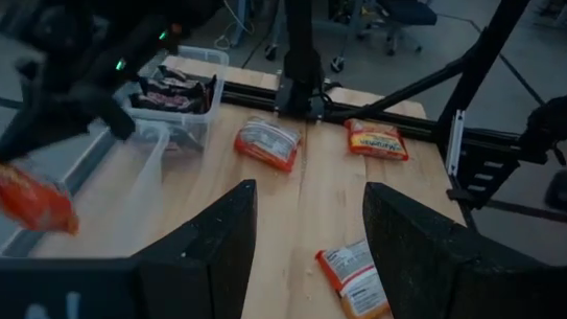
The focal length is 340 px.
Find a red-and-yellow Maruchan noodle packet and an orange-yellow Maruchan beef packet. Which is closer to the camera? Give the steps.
Red-and-yellow Maruchan noodle packet: pixel (21, 197), depth ≈ 30.6 cm
Orange-yellow Maruchan beef packet: pixel (346, 261), depth ≈ 51.0 cm
Compare the depths: 30.6 < 51.0
Closer to the camera: red-and-yellow Maruchan noodle packet
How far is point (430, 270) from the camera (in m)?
0.068
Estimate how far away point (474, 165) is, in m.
0.873
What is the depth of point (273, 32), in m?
3.375
